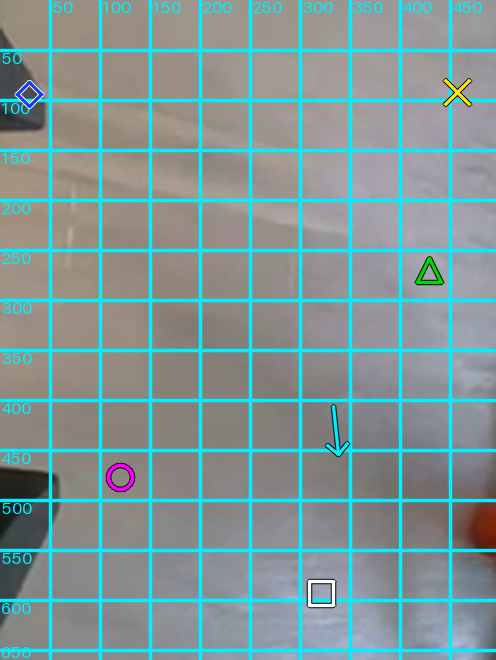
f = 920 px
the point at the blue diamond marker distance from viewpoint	9 centimetres.
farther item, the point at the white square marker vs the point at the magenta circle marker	The point at the white square marker.
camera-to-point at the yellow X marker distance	48 centimetres.
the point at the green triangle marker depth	47 centimetres.
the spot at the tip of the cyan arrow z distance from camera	43 centimetres.
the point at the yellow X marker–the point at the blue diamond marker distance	43 centimetres.
